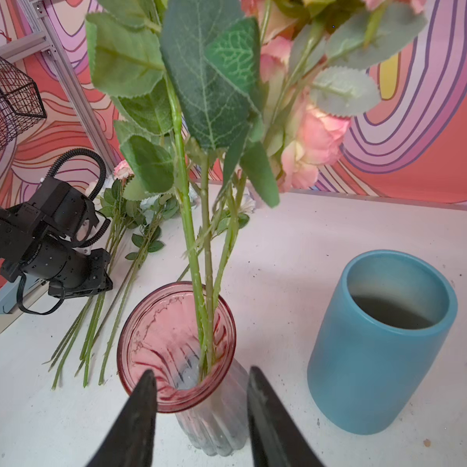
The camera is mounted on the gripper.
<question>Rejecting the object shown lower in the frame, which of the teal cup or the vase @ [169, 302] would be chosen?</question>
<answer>The vase</answer>
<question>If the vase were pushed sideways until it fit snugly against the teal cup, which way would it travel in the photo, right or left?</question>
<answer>Right</answer>
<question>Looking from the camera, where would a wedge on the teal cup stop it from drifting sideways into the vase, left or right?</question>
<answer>Left</answer>
